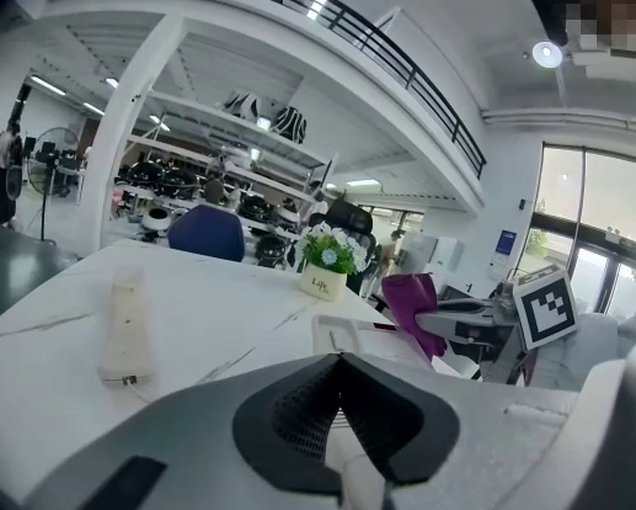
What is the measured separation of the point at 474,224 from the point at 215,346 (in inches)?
167.64

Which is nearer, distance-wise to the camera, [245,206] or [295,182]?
[245,206]

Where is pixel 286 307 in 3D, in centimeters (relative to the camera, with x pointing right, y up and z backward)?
(-6.7, -10.7, -37.3)

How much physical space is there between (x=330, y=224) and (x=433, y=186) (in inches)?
128.89

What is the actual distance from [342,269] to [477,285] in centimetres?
360.6

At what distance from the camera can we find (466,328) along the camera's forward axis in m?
0.166

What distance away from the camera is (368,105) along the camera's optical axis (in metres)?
1.629

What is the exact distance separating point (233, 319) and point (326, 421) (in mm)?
244

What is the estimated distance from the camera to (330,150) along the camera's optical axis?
3739mm

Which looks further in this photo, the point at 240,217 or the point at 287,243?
the point at 287,243

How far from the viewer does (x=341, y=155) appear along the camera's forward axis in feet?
12.482

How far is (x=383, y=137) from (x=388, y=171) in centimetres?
112.7

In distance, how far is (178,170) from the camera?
1425mm

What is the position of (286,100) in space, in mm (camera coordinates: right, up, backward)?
(-547, 2386, -2414)

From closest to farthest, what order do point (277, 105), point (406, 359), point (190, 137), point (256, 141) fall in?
point (406, 359) → point (256, 141) → point (277, 105) → point (190, 137)

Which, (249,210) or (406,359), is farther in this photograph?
(249,210)

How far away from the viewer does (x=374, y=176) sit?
4092mm

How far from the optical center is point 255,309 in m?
0.328

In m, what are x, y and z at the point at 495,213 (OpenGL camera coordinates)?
(3.343, 0.822, -2.595)

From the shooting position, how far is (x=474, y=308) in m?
0.203

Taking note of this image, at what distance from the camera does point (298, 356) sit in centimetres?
24.2

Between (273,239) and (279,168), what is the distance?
4994 mm

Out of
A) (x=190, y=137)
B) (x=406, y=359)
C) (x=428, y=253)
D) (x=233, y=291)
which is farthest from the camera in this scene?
(x=190, y=137)
